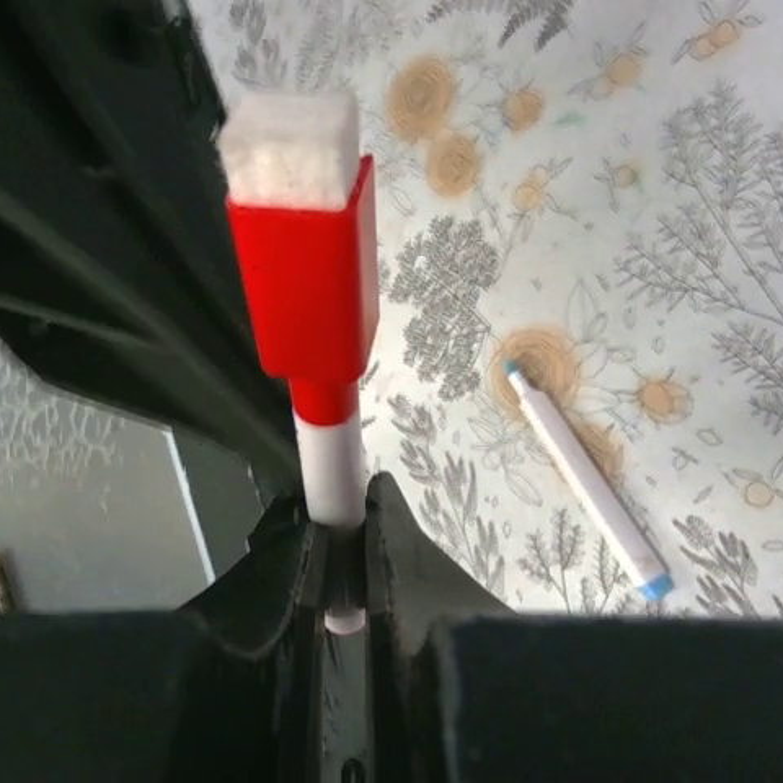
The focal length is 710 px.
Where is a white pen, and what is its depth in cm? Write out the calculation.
Location: (583, 477)
Edge pixels: (507, 362), (662, 595)
Span in pixels = √((662 − 507)² + (595 − 362)²) = 280 px
True span ≈ 11.1 cm
Depth = focal length × true span / span in pixels = 710 × 11.1 / 280 = 28.1 cm
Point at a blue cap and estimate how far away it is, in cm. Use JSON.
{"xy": [659, 586], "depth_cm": 26.5}
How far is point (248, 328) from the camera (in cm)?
11.6
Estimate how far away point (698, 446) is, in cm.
26.4
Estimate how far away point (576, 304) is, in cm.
29.3
